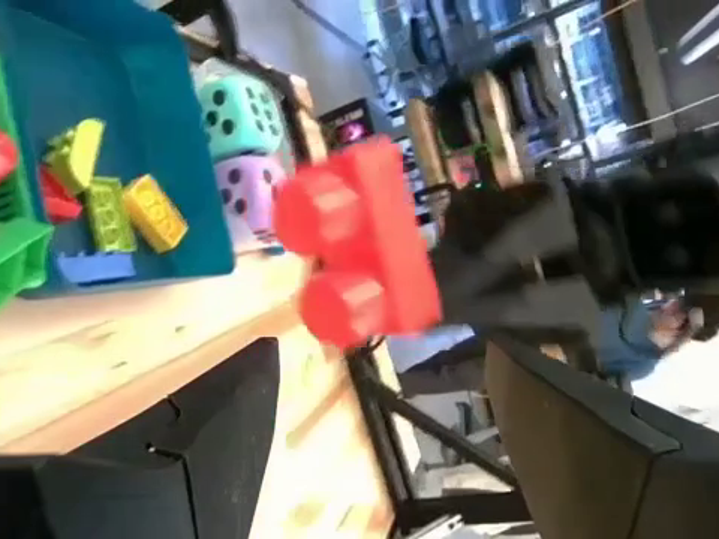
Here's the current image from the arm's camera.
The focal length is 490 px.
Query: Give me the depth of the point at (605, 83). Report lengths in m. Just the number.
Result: 4.112
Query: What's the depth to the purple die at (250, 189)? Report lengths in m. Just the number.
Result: 0.501
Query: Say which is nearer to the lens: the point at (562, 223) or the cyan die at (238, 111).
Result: point at (562, 223)
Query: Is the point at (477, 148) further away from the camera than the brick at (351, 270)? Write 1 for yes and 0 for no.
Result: 1
